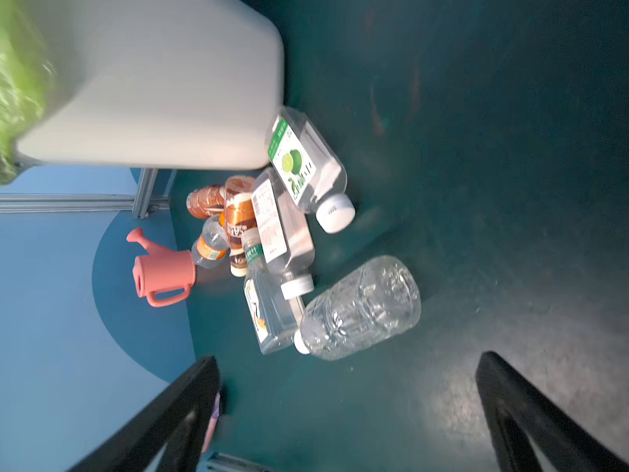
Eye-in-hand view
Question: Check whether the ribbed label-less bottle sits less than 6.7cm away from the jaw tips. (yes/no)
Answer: no

